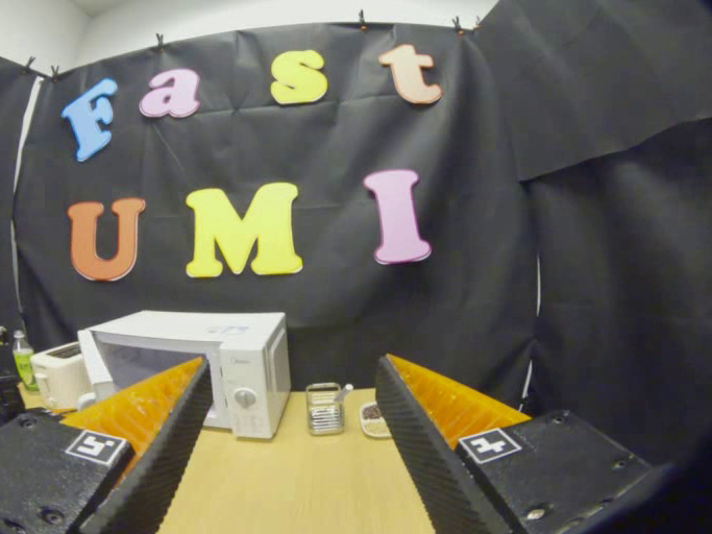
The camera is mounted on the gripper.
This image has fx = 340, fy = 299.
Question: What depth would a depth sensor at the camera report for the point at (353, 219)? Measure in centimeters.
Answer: 93.2cm

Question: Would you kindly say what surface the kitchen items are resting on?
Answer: A light wood-coloured tabletop

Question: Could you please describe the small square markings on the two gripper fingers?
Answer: Black-and-white blocky marker patterns

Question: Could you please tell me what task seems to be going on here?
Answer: No clear task is under way yet, as the gripper is open and holding nothing.

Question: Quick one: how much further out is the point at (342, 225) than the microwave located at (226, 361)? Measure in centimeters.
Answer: 40.9cm

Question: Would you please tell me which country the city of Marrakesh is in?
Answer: Marrakesh is in Morocco.

